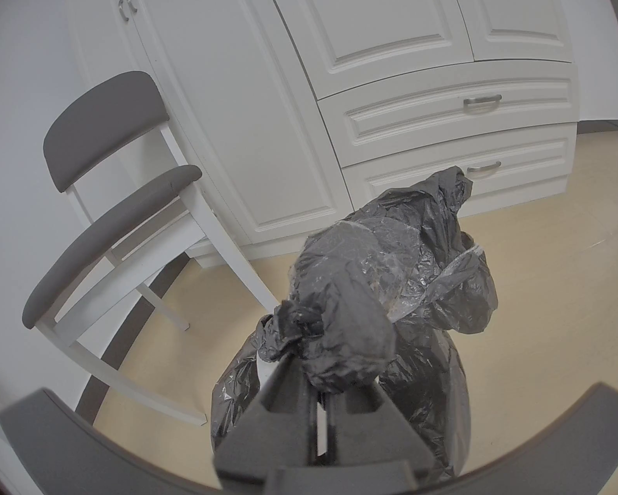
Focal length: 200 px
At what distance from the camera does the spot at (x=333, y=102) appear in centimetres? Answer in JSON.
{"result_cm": 40.0}

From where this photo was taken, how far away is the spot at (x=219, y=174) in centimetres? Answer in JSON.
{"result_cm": 58.4}

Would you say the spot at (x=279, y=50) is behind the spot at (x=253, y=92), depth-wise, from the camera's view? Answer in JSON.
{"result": false}

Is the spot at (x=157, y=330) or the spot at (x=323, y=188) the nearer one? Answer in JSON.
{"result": "spot at (x=323, y=188)"}

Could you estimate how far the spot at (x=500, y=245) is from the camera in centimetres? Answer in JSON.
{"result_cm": 41.2}

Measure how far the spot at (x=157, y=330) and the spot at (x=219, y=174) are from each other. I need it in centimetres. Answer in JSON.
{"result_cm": 70.2}

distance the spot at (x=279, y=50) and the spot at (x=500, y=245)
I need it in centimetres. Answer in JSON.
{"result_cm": 74.2}

